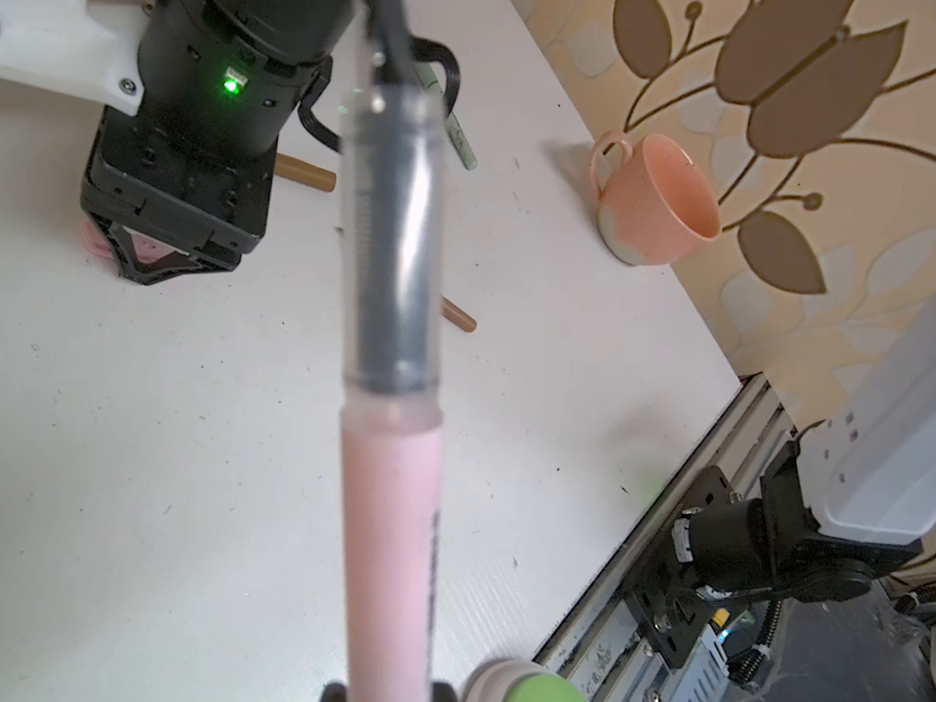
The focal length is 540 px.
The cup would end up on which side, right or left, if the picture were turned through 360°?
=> right
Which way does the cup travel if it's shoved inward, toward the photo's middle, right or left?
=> left
